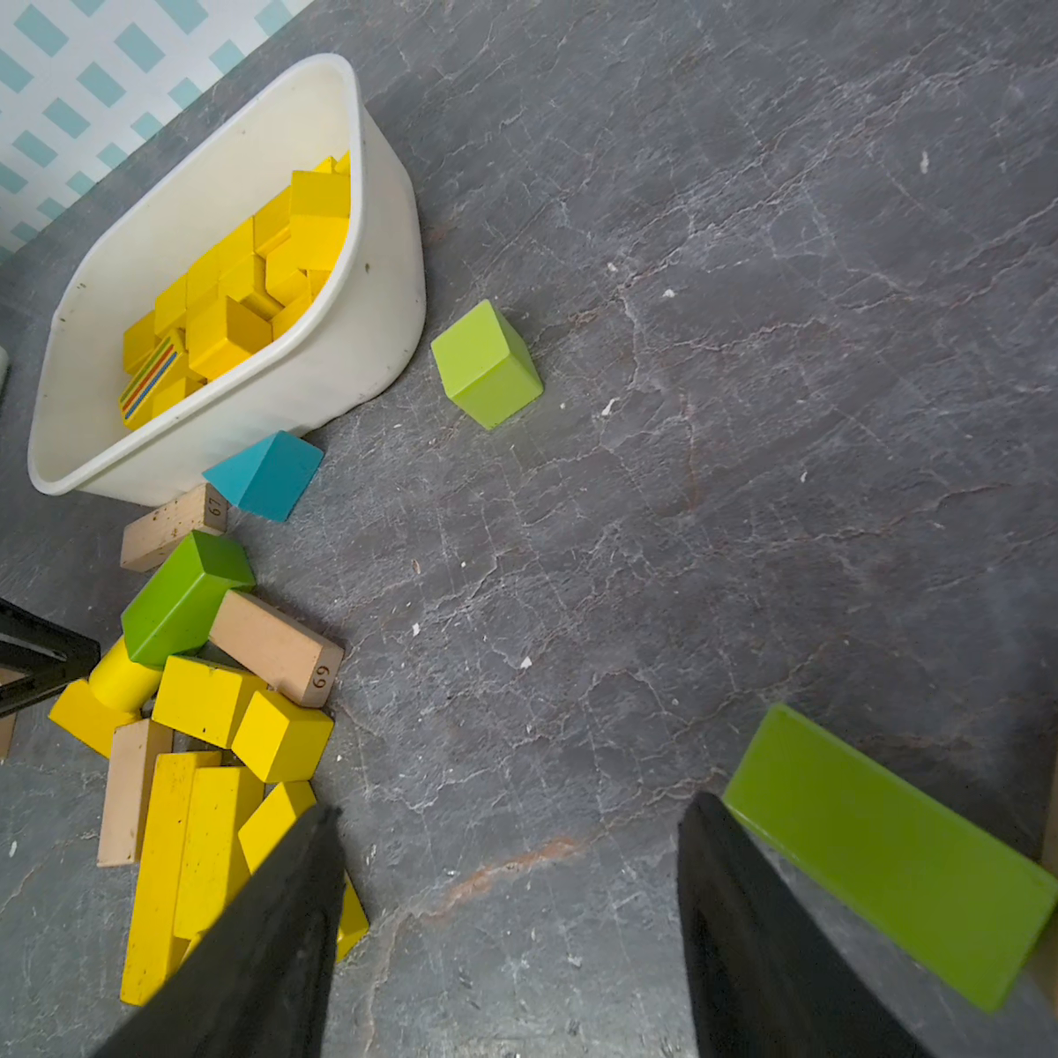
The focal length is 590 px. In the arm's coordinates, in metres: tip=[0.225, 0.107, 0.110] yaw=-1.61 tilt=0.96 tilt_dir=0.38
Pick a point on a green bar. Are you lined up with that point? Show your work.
Green bar: pixel (888, 871)
Where the gripper would land if lowered straight down: (677, 813)
Offset right in the picture ~ 0.052 m
Offset up in the picture ~ -0.008 m
Picture right, in the arm's axes = (cos(yaw), sin(yaw)) = (cos(-1.61), sin(-1.61)) = (-0.039, -0.999)
Picture up, in the arm's axes = (-sin(yaw), cos(yaw)) = (0.999, -0.039)
Move = offset right * picture right + offset up * picture up = 0.052 * (-0.039, -0.999) + (-0.008) * (0.999, -0.039) = (-0.010, -0.052) m
Goal = tip + move = (0.225, 0.107) + (-0.010, -0.052) = (0.215, 0.055) m
Length of the move = sqrt((-0.010)**2 + (-0.052)**2) = 0.053 m
Lined up (within 0.02 m)? 0.053 >= 0.02, so no
